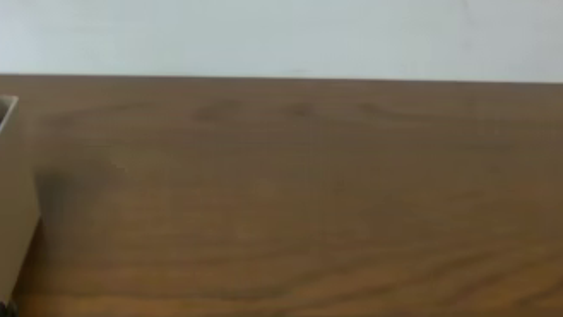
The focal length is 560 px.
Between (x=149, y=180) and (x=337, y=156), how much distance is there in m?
0.161

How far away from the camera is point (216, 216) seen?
0.404m

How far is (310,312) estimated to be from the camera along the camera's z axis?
0.331 meters

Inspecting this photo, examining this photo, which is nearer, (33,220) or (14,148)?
(14,148)

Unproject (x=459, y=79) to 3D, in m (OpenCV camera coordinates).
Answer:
(0.209, -0.093, 0.649)

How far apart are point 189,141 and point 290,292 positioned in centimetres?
20.0

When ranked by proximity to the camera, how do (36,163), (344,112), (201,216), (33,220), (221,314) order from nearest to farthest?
(221,314)
(33,220)
(201,216)
(36,163)
(344,112)

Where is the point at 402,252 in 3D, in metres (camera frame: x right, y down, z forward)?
(0.084, 0.064, 0.382)

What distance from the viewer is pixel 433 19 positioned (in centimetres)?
60.7

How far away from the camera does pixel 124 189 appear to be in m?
0.427

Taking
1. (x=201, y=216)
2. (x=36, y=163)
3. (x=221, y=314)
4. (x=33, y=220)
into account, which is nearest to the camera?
(x=221, y=314)

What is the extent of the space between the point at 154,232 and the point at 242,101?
0.220 metres

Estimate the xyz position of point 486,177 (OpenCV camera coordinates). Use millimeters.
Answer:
(175, 16, 472)

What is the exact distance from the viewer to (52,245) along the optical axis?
0.368 metres

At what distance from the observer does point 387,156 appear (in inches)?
19.33

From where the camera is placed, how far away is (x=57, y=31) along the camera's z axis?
22.80 inches

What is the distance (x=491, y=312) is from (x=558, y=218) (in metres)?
0.132

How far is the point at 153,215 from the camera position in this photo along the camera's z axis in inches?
15.84

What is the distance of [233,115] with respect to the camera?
21.37 inches

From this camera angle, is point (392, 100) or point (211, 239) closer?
point (211, 239)

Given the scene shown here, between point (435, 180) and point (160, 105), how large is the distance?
0.274m

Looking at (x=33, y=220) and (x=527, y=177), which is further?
(x=527, y=177)

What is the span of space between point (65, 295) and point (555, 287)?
308 millimetres
